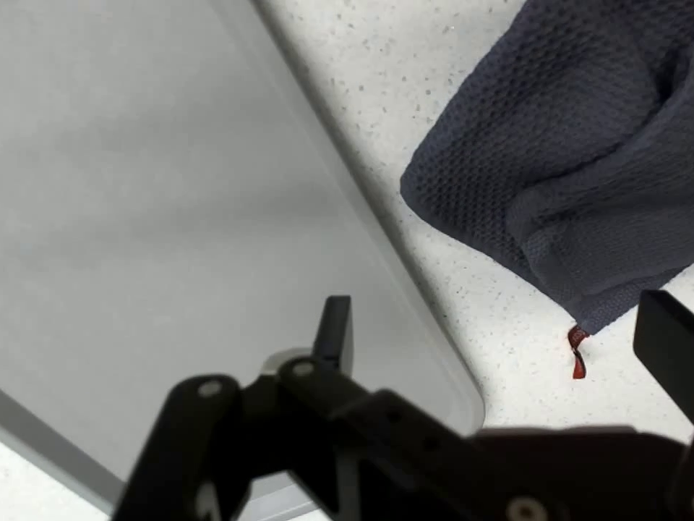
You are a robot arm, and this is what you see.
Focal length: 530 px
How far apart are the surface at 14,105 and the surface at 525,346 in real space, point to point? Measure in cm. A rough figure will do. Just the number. 33
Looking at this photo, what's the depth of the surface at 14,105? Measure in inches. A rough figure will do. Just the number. 11
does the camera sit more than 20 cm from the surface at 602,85 Yes
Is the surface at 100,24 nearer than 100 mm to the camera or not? No
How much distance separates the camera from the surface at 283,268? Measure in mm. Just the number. 320
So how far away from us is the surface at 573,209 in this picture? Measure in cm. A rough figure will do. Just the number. 28
